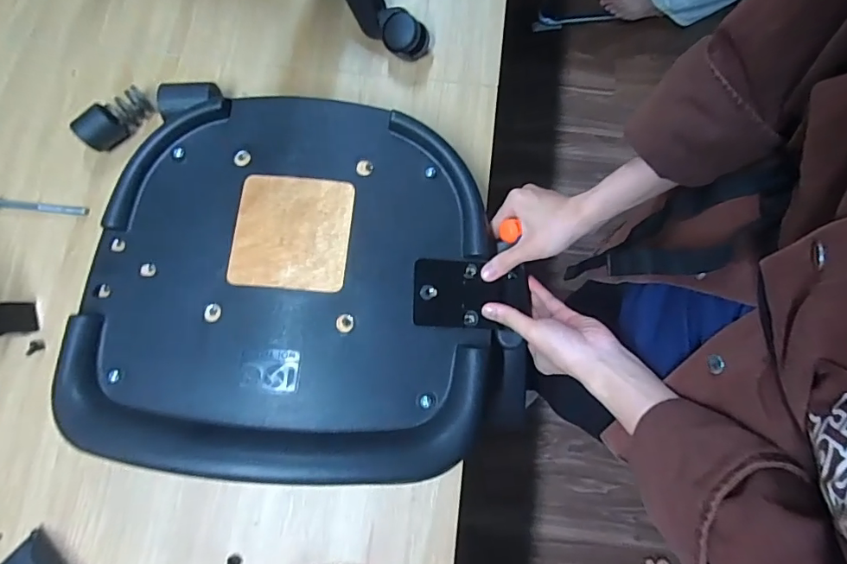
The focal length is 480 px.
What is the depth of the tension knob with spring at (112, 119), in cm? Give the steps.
Endpoints: (81, 142), (149, 95)
Actual size ~ 10.6 cm
Size in the image = sqrt((149 - 81)**2 + (142 - 95)**2) = 83 px
Distance from the camera = focal length * actual size / size in the image = 480 * 10.6 / 83 = 61.3 cm
